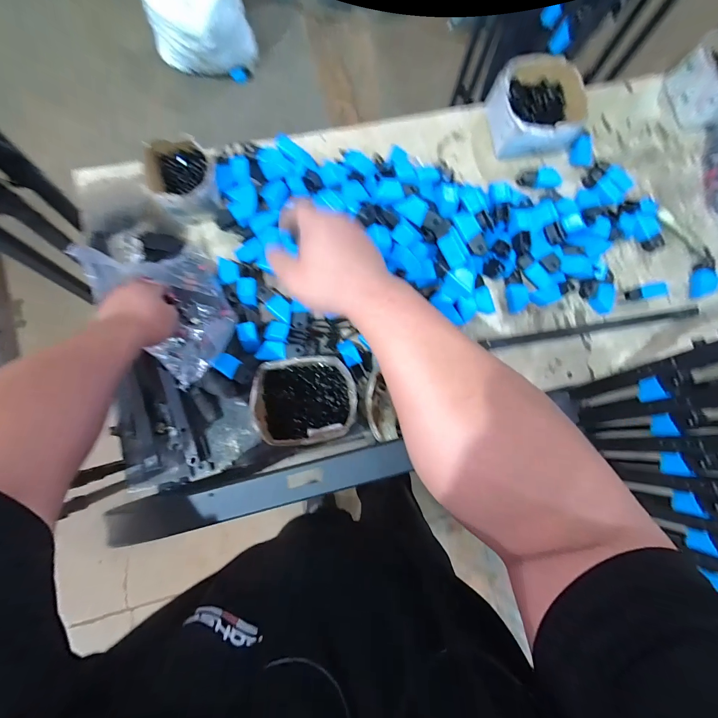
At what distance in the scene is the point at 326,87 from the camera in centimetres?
173.8

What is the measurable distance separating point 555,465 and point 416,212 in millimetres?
472

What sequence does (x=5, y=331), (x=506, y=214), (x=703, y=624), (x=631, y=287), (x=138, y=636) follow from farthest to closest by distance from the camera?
(x=5, y=331)
(x=631, y=287)
(x=506, y=214)
(x=138, y=636)
(x=703, y=624)

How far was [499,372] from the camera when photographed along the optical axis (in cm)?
25.0

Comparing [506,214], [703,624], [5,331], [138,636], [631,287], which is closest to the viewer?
[703,624]

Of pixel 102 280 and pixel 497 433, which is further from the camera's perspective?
pixel 102 280

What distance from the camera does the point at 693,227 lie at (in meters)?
0.745

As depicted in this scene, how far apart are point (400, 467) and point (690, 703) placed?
0.184 meters

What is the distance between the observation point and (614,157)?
74.4cm

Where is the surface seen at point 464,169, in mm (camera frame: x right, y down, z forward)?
(227, -406, 702)

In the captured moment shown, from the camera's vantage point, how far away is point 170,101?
1579mm

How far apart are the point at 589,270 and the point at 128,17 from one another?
83.37 inches

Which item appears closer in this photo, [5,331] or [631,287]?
[631,287]

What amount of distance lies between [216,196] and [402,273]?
371mm

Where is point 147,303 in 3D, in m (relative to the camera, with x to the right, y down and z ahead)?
(-0.288, -0.076, 0.447)

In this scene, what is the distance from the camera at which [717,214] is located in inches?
28.82

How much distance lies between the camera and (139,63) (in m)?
1.499

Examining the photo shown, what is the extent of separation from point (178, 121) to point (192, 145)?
4.716 ft

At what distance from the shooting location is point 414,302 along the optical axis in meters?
0.266

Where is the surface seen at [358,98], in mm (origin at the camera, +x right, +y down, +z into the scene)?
(-1, -1360, 1713)

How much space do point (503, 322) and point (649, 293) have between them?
12.36 inches

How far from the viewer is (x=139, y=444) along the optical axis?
1.849ft
